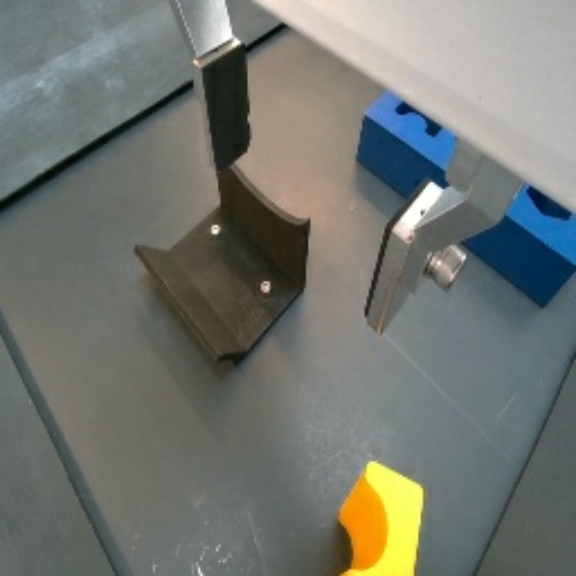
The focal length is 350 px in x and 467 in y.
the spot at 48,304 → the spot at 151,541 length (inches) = 7.9
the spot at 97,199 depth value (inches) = 15.6
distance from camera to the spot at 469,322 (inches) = 13.0
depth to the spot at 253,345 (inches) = 12.4
